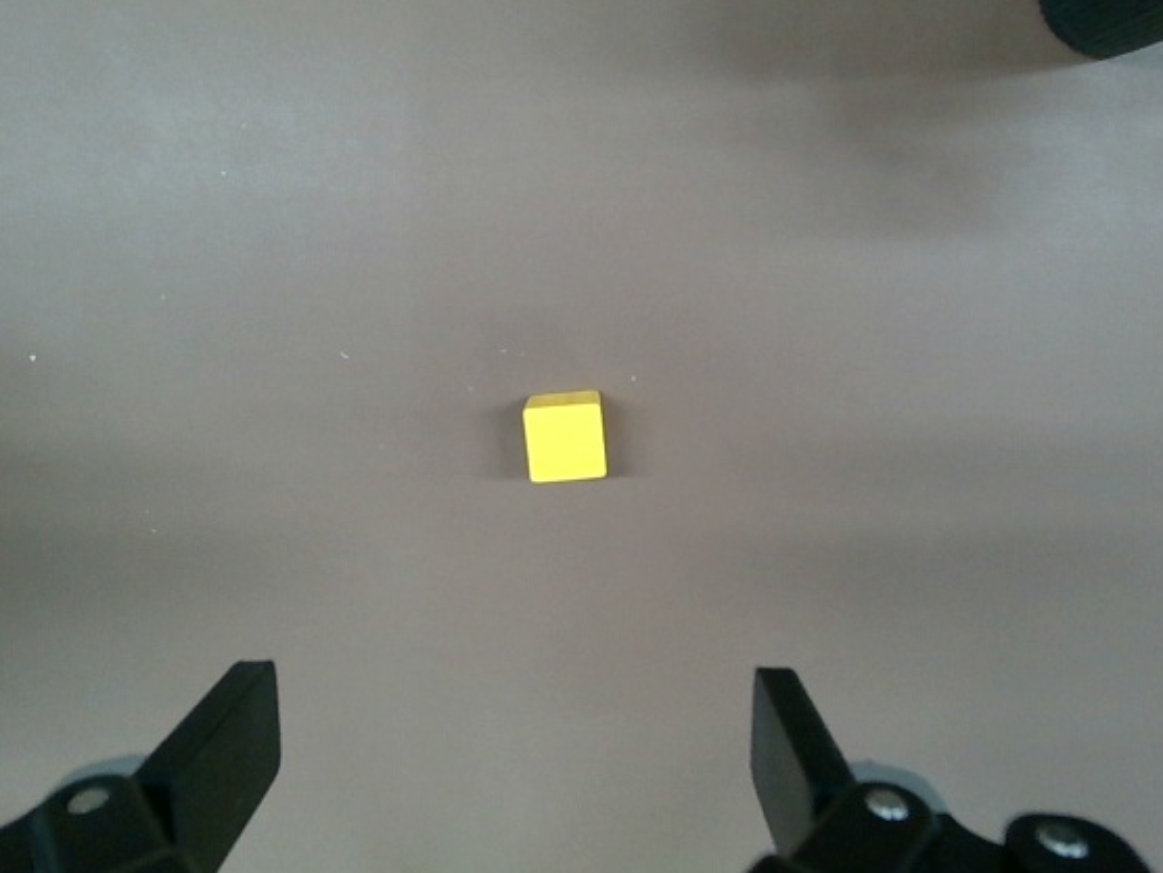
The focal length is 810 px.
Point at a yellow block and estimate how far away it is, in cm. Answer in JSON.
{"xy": [563, 421], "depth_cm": 51.4}
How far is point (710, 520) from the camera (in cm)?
57.5
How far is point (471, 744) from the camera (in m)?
0.611
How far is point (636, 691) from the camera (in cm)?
60.0
